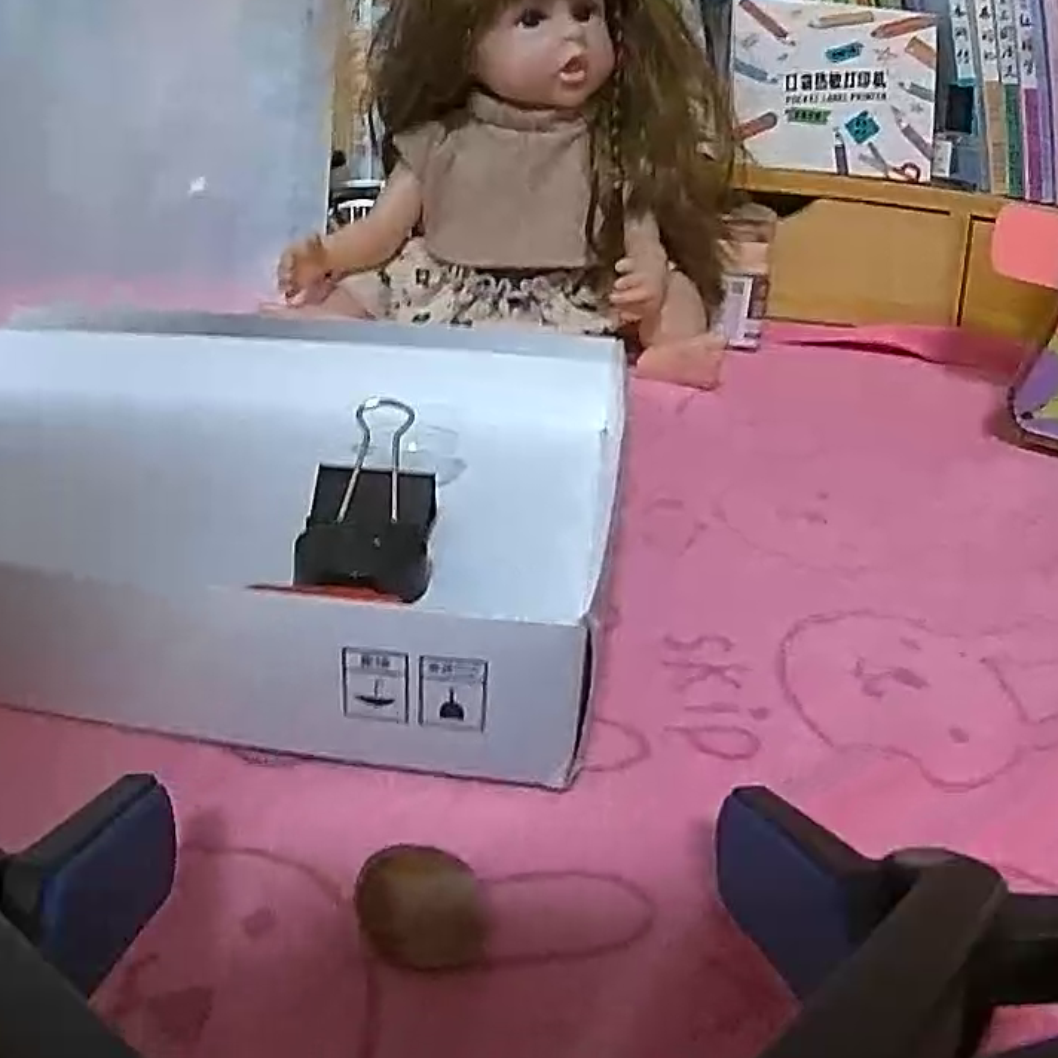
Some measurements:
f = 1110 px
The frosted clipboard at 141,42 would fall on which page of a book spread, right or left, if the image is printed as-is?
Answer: Left
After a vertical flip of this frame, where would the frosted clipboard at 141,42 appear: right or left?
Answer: Left
